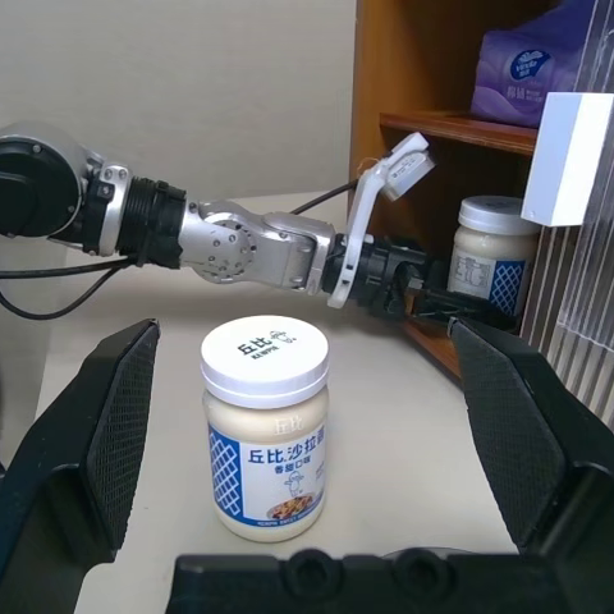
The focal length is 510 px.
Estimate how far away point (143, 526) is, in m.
0.238
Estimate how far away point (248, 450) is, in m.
0.203
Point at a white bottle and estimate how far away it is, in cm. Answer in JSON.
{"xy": [264, 361], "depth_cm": 20.4}
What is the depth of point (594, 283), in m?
0.218
